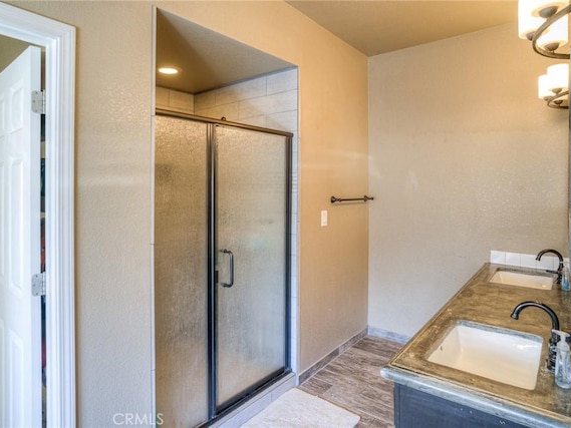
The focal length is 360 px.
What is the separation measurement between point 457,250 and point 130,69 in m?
2.75

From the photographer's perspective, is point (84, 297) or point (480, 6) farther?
point (480, 6)

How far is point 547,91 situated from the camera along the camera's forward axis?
7.27ft

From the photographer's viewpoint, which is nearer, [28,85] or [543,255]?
[28,85]

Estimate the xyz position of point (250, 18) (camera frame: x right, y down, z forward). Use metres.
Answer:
(-0.21, -1.17, 2.16)

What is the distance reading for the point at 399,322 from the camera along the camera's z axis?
133 inches

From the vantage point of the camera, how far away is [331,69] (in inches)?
114

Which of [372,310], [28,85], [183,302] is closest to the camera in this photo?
[28,85]

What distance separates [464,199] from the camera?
300 cm

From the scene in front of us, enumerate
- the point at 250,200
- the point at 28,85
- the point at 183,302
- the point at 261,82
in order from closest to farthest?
the point at 28,85, the point at 183,302, the point at 250,200, the point at 261,82

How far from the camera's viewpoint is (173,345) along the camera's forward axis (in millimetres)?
1896

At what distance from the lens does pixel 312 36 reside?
8.74 feet

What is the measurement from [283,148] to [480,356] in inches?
66.3

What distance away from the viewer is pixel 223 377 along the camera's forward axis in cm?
218

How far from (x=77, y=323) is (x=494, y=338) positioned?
1.70 m

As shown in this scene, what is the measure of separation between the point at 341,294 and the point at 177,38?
2.28m

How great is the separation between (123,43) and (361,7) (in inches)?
65.1

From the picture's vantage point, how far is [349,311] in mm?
3255

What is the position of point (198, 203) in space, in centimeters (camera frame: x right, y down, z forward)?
(-48, -5, 198)

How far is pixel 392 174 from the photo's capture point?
3349mm

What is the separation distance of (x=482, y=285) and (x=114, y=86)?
2276 mm

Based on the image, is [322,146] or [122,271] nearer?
[122,271]

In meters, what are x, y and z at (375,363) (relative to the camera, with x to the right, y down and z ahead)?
(0.74, 1.23, 2.97)
